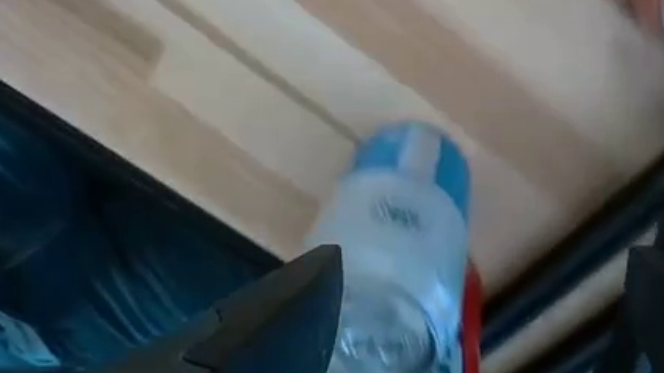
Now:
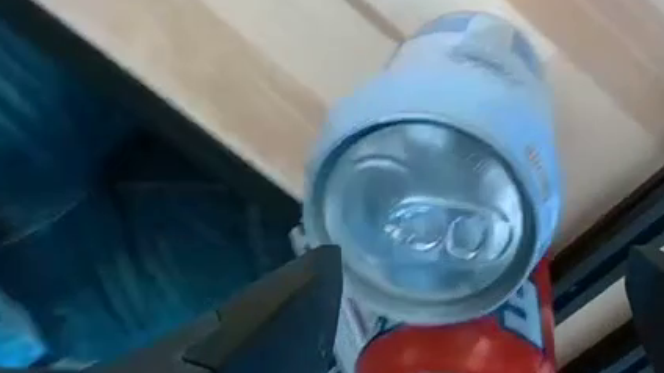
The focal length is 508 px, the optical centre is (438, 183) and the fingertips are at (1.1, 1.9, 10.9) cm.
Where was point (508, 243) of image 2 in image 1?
[420, 346]
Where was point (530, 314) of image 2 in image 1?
[453, 371]
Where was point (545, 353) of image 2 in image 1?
out of view
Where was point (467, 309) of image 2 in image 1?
out of view
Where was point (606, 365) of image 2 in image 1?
out of view
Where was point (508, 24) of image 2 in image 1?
[435, 132]
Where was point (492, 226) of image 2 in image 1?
[406, 335]
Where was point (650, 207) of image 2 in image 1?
[559, 266]
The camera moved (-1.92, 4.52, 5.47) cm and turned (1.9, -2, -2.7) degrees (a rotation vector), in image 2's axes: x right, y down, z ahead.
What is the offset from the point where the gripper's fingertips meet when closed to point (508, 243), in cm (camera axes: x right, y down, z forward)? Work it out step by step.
Match in image 1: (420, 346)
Lens distortion: small
With the camera's turn undone = (420, 346) rotated by (-1.9, 2, 2.7) degrees = (429, 364)
Shift in y = 364 - 243 = 121 px
Pixels from centre = 364 - 183 = 181 px
Depth = (focal length · move down - pixels from centre · move ahead) / shift = (508 · 4.52 - 181 · 5.47) / 121 = (2296.16 - 990.07) / 121 = 1306.09 / 121 = 10.8 cm
Right of the camera = (x - centre x) · depth / focal length = (508 - 438) · 10.8 / 508 = 1.5 cm
Down from the camera = (y - centre y) · depth / focal length = (243 - 183) · 10.8 / 508 = 1.3 cm
From the fingertips = (right, down, depth) - fingertips = (1.5, 1.3, 10.8) - (1.1, 1.9, 10.9) = (0.4, -0.6, -0.1) cm
Between the fingers? yes
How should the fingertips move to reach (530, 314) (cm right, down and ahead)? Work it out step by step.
Match in image 1: (453, 371)
Lens distortion: small
With the camera's turn undone = (453, 371) rotated by (-1.9, 2, 2.7) degrees = (462, 392)
Shift in y = 392 - 314 = 78 px
Pixels from centre = 392 - 183 = 209 px
Depth = (focal length · move down - pixels from centre · move ahead) / shift = (508 · 4.52 - 209 · 5.47) / 78 = (2296.16 - 1143.23) / 78 = 1152.93 / 78 = 14.8 cm
Right of the camera = (x - centre x) · depth / focal length = (530 - 438) · 14.8 / 508 = 2.7 cm
Down from the camera = (y - centre y) · depth / focal length = (314 - 183) · 14.8 / 508 = 3.8 cm
From the fingertips = (right, down, depth) - fingertips = (2.7, 3.8, 14.8) - (1.1, 1.9, 10.9) = (1.6, 1.9, 3.9) cm
Between the fingers? no
